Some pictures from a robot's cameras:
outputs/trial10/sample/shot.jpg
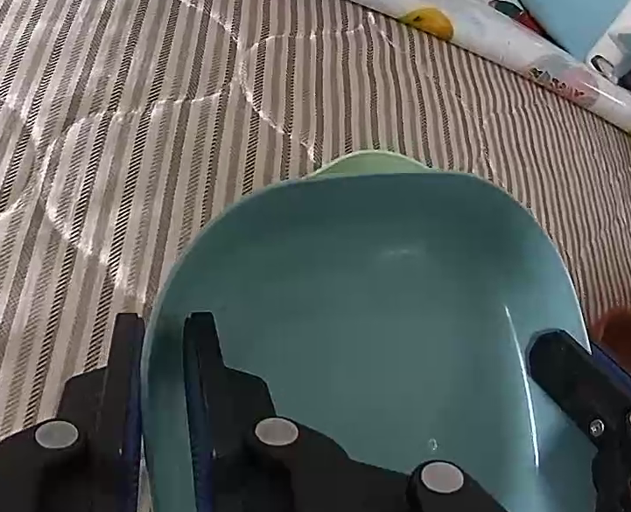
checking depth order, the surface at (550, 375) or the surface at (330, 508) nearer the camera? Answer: surface at (330, 508)
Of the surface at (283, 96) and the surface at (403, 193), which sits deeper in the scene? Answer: surface at (283, 96)
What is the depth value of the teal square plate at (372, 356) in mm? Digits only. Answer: 158
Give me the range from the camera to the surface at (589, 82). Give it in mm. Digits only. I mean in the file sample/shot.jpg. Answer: 359
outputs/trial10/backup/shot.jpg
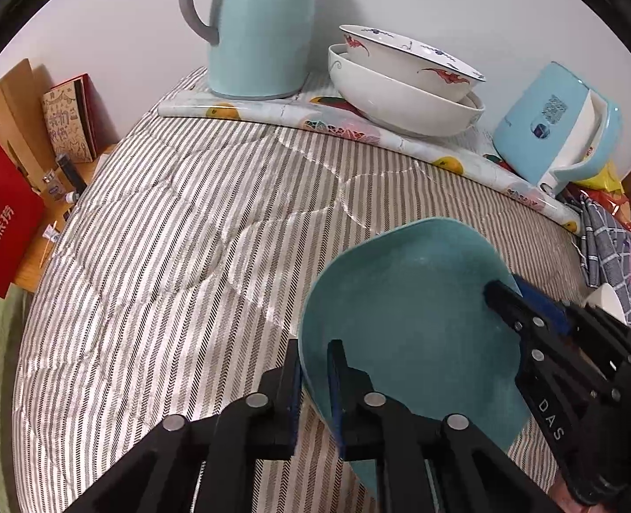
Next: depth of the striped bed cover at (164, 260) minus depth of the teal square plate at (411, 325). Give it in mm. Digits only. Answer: 26
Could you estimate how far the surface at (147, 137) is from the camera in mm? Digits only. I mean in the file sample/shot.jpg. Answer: 210
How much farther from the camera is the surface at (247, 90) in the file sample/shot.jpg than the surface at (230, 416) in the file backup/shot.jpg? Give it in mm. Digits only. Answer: 178
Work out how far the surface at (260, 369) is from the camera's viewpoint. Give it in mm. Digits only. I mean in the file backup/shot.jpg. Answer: 150
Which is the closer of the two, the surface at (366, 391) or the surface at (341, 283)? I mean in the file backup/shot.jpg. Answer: surface at (366, 391)
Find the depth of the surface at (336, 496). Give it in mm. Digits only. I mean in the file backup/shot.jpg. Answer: 114
